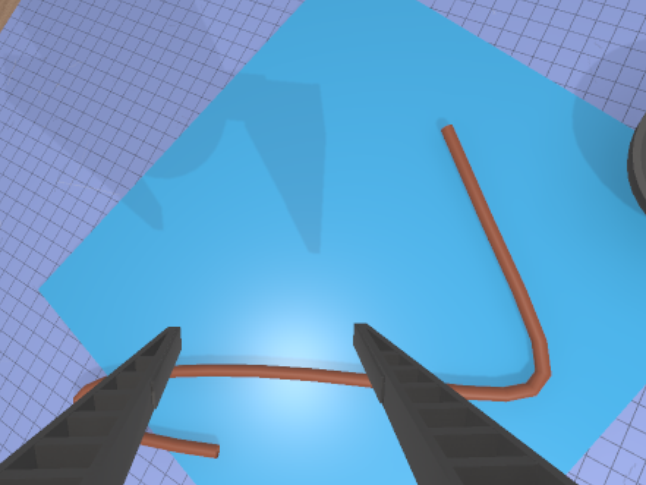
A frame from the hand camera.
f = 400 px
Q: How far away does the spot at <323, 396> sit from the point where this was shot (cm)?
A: ~20.2cm
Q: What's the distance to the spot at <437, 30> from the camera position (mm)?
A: ~234mm
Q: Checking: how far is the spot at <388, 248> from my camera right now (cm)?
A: ~21.4cm
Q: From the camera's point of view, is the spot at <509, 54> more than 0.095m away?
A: Yes
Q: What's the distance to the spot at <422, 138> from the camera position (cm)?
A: ~22.3cm
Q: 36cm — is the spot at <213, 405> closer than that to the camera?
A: Yes
